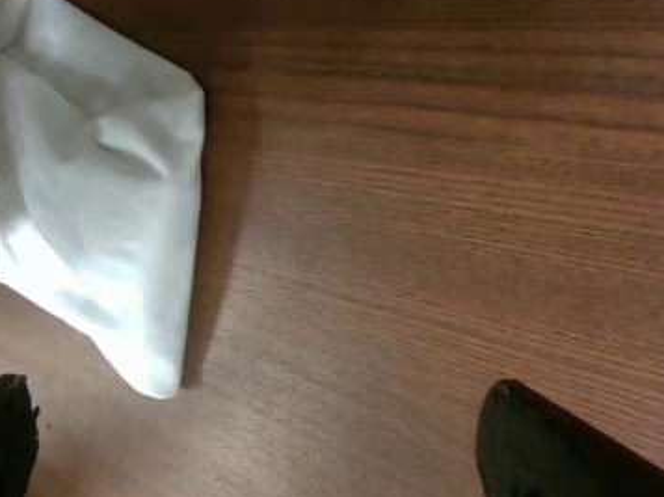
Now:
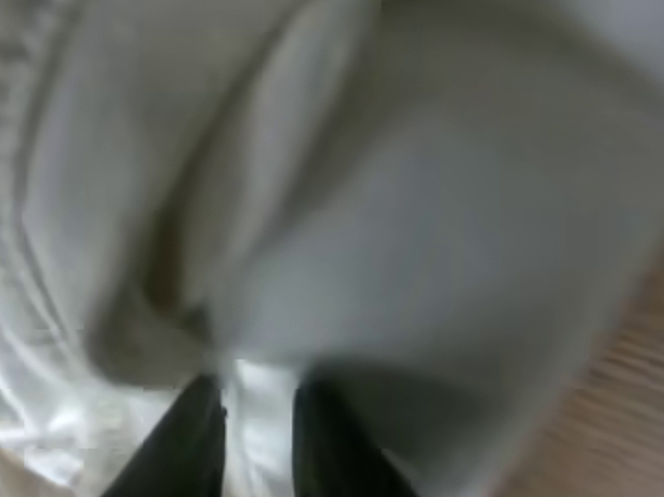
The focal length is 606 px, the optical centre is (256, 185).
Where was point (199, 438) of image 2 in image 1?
on the gripper
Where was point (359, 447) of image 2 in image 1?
on the gripper
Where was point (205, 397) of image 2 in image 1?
on the gripper
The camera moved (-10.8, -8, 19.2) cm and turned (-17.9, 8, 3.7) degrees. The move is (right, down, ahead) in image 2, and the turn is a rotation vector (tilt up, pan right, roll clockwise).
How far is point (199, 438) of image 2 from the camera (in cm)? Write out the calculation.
Same point in image 1: it moves with the camera, so can't triangulate
Estimated depth ≈ 7.1 cm
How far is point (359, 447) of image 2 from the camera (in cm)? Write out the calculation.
Same point in image 1: it moves with the camera, so can't triangulate
Estimated depth ≈ 6.9 cm
